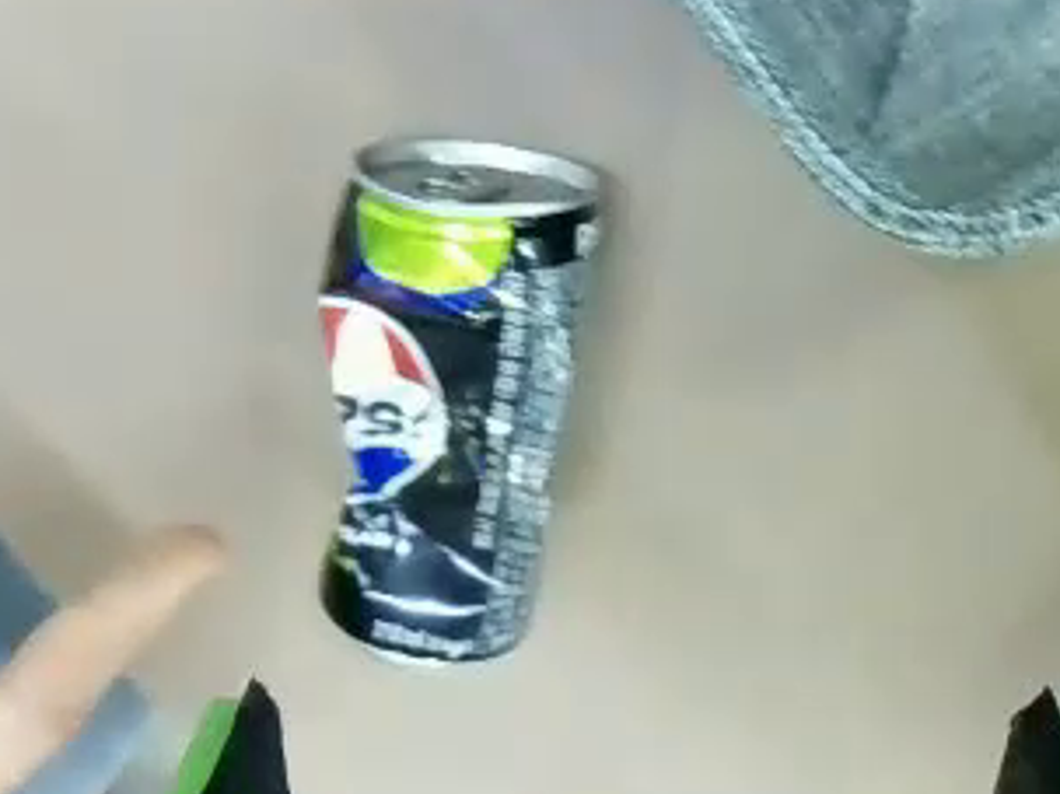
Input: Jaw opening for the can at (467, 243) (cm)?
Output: 5 cm
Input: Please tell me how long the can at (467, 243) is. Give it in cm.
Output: 12 cm
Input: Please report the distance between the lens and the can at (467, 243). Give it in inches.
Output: 9 in
